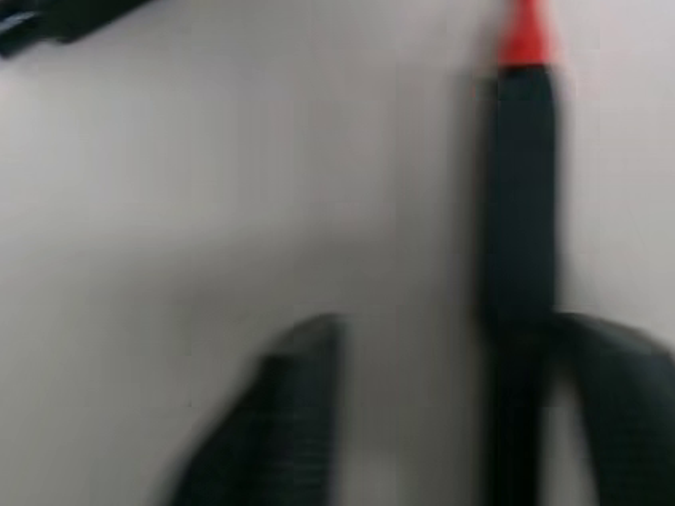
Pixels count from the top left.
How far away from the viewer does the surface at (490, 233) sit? Approx. 10.3 centimeters.
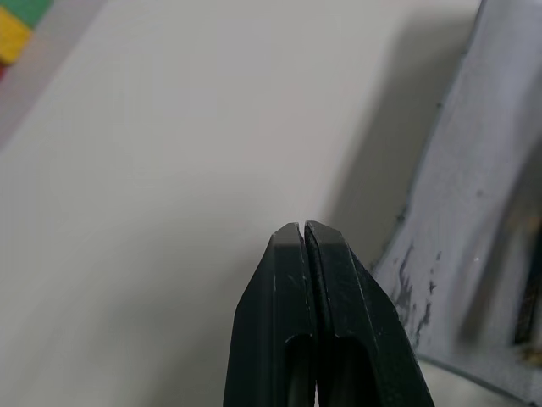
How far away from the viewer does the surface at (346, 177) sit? Approx. 14.7 centimeters.
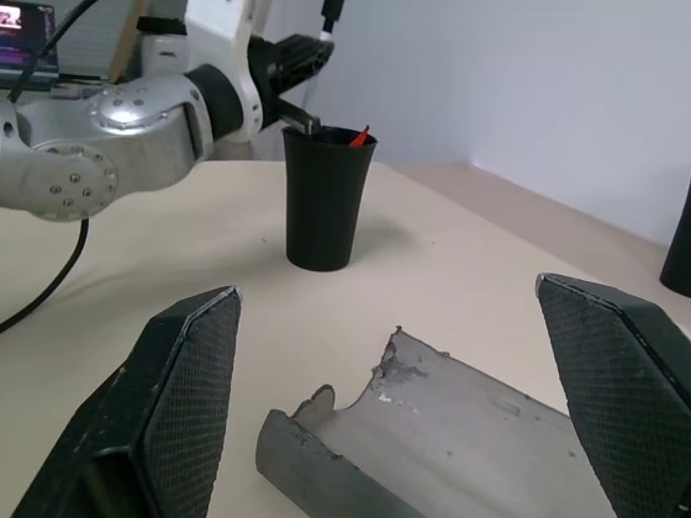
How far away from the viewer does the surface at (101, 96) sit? Approx. 28.9 centimeters.
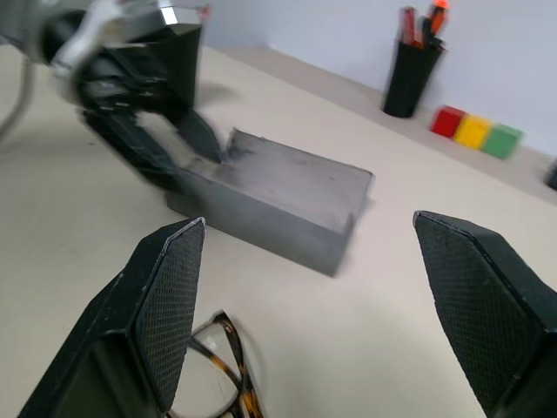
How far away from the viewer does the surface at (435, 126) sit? Approx. 57.2 centimeters.
